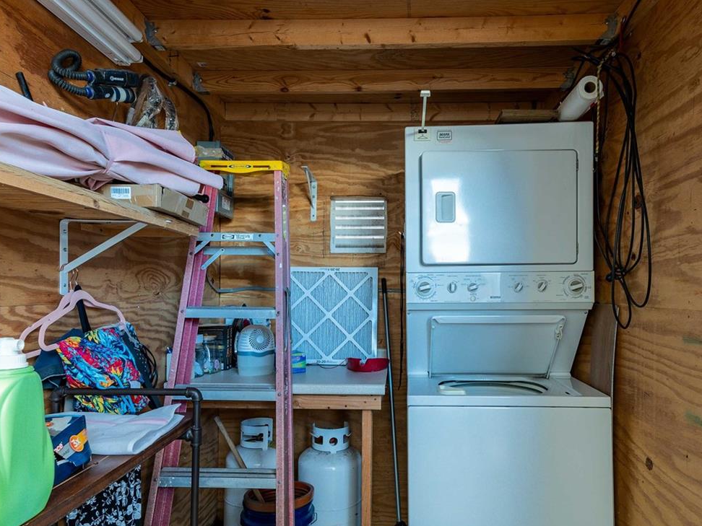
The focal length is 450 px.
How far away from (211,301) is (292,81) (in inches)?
48.5

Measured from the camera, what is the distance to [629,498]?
1555 millimetres

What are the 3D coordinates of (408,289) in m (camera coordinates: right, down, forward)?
(0.25, 0.12, 1.86)

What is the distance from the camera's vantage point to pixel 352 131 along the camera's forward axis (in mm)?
2597

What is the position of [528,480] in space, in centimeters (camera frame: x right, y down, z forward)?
(66, 80, 157)

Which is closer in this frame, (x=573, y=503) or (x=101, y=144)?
(x=101, y=144)

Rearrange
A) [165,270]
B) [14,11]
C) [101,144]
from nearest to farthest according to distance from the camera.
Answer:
[101,144]
[14,11]
[165,270]

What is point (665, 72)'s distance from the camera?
146 cm

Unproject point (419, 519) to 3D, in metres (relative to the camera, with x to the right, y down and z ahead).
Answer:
(0.26, 0.95, 1.60)

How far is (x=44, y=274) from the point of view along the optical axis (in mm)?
1397

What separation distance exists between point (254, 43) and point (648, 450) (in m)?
2.12

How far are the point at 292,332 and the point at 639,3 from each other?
2.07 meters

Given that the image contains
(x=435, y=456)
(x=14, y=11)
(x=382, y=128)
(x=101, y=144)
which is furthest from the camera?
(x=382, y=128)

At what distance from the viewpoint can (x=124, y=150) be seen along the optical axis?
47.4 inches

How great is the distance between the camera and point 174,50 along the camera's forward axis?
2.10 meters

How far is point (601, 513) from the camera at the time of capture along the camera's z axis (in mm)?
1542

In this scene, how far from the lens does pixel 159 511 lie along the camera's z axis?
1.62 m

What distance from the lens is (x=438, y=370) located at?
206cm

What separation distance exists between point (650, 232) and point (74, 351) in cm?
187

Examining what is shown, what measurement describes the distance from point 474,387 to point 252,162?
4.24ft

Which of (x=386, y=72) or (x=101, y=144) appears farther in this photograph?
(x=386, y=72)

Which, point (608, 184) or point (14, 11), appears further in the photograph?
point (608, 184)

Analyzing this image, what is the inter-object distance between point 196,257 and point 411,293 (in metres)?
0.84
